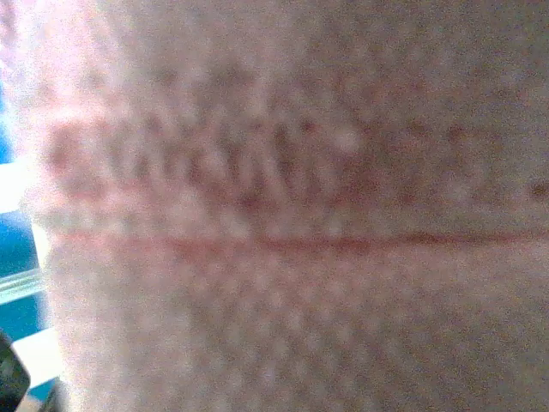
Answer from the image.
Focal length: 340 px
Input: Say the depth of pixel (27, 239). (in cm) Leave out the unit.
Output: 70.2
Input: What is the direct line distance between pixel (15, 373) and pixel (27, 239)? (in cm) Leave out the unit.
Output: 63.0
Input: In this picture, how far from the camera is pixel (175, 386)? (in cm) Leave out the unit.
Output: 5.0
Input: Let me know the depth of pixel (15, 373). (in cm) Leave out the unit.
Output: 19.2
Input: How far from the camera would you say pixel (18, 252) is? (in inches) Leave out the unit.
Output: 28.3
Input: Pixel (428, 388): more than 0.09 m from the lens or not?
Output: no
